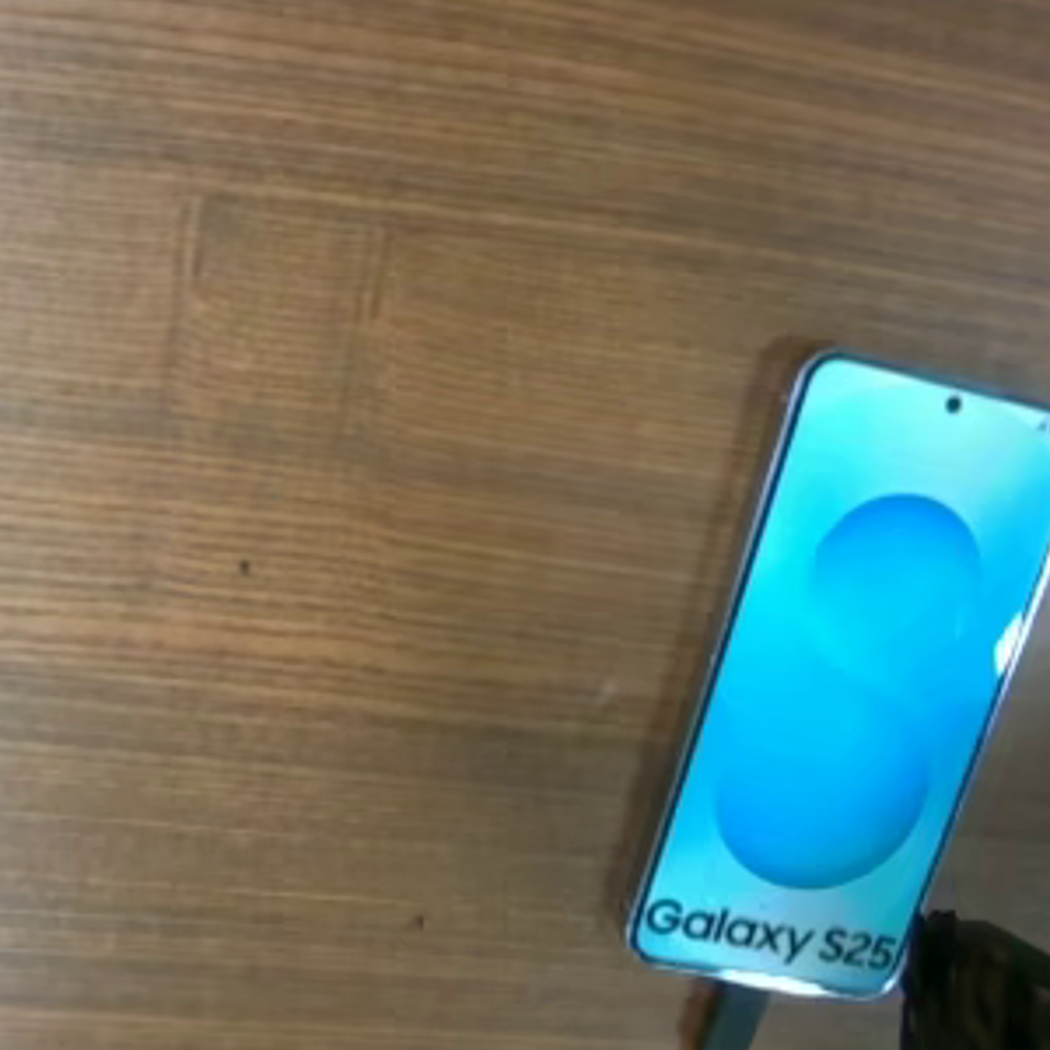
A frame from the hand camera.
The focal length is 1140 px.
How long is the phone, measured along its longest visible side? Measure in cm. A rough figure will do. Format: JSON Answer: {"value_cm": 15}
